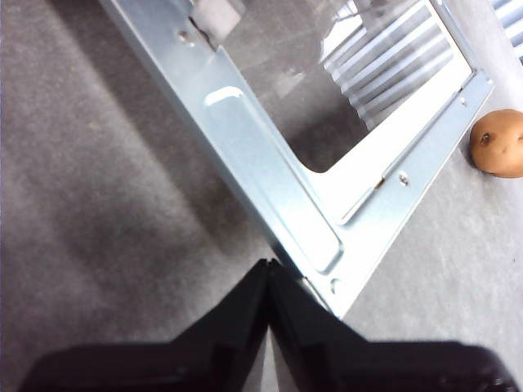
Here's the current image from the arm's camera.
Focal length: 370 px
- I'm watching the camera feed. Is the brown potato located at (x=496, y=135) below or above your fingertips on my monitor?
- Above
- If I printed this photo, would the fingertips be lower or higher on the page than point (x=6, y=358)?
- Higher
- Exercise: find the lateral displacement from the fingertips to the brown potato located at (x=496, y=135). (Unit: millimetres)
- Right by 203 mm
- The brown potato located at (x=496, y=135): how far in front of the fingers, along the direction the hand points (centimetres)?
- Around 22.5 cm
